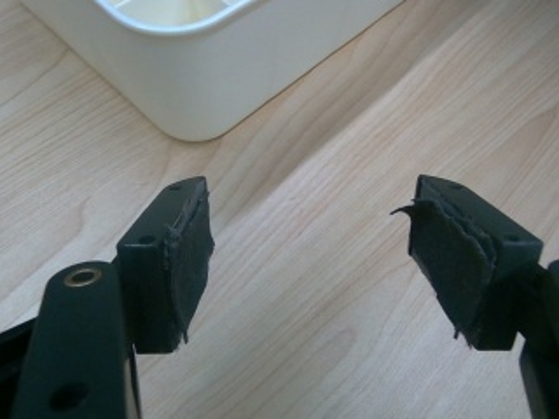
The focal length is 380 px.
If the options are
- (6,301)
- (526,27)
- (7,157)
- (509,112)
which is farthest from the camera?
(526,27)

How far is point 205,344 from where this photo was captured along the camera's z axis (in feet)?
0.52

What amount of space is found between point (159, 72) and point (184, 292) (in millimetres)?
107

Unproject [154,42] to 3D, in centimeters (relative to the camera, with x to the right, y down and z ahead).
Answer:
(-4.5, -6.0, 13.7)

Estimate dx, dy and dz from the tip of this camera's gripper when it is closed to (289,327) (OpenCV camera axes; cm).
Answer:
(-0.7, 4.3, 5.1)

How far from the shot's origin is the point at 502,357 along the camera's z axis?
0.16 m

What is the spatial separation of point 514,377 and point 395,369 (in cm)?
5.2

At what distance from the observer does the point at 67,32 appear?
0.676 ft

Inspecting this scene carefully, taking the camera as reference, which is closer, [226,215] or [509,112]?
[226,215]

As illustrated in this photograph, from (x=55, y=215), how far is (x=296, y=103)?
0.454 ft

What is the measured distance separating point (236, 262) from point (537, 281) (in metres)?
0.12

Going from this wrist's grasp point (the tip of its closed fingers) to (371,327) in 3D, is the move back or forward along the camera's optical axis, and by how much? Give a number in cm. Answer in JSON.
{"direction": "forward", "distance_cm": 5.2}

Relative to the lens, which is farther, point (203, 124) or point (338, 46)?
point (338, 46)

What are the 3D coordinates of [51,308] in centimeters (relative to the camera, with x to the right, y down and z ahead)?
(-3.8, 1.7, 6.4)

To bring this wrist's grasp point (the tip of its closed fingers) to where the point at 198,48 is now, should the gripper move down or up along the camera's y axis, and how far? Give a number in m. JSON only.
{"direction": "up", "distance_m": 0.068}

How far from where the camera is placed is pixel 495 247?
0.07m

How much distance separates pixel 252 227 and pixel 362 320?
0.07 metres

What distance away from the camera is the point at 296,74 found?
0.711 feet

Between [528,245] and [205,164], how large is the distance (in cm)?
15.7

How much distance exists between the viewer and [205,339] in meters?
0.16

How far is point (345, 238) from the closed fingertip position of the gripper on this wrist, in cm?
7.4

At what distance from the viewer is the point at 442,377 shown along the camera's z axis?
158mm

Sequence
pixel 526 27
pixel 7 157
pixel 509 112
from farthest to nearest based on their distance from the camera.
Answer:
1. pixel 526 27
2. pixel 509 112
3. pixel 7 157

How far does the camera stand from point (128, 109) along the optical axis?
0.21 meters

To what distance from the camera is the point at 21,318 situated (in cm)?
15.9

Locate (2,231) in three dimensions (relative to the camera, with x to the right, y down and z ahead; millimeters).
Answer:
(-128, 10, 176)

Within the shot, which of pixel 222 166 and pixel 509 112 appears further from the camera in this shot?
pixel 509 112
